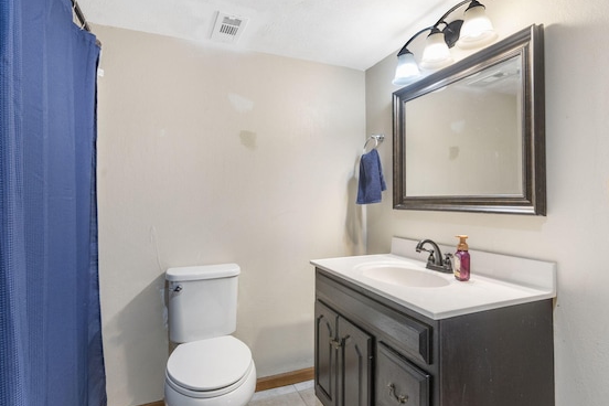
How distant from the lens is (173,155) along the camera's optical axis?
188cm

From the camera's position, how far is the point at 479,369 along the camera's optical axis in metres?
1.00

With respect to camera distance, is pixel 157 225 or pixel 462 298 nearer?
pixel 462 298

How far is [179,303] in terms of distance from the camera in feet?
5.63

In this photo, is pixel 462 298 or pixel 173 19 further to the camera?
pixel 173 19

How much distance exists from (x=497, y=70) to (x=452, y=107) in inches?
10.5

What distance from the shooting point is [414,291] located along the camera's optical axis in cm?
117

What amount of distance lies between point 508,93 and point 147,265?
195 centimetres

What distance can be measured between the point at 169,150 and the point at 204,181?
26 cm

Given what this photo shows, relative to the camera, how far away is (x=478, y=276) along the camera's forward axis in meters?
1.40

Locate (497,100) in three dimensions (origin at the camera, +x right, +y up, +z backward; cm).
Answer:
(81, 43, -136)

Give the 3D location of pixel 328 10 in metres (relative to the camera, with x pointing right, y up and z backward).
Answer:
(0.12, 0.96, -1.63)

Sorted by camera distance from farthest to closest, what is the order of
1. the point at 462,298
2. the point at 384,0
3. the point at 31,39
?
the point at 384,0 → the point at 462,298 → the point at 31,39

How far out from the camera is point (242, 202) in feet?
6.62

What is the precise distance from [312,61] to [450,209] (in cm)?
135

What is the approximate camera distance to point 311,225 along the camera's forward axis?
2187 mm

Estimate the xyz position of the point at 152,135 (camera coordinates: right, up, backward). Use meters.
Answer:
(-0.85, 0.38, -1.84)

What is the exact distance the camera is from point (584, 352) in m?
1.04

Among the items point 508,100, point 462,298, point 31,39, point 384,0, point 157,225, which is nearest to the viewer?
point 31,39

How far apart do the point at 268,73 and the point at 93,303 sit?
161 centimetres

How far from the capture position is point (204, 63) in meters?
1.95

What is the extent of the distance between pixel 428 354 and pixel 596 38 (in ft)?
3.79
